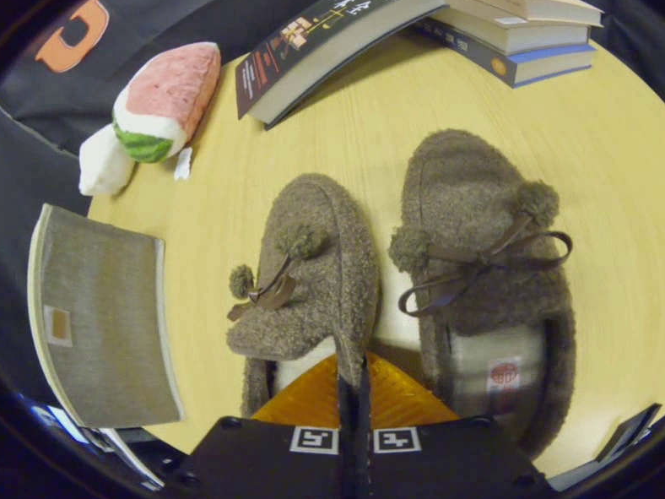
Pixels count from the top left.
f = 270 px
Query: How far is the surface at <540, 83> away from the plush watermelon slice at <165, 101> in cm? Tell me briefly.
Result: Roughly 45.9 centimetres.
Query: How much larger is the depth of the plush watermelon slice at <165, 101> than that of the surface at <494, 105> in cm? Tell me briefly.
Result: Looks like 6.8 centimetres.
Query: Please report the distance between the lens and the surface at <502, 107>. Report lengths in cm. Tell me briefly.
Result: About 18.4 centimetres from the camera.
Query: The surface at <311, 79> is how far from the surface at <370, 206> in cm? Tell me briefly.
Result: Looks like 17.1 centimetres.
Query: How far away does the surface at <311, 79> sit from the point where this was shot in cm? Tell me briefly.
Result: 22.8 centimetres or so.
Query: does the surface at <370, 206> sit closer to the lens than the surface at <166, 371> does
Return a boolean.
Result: true
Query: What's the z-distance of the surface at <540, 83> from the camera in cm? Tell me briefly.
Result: Its depth is about 16.9 centimetres.
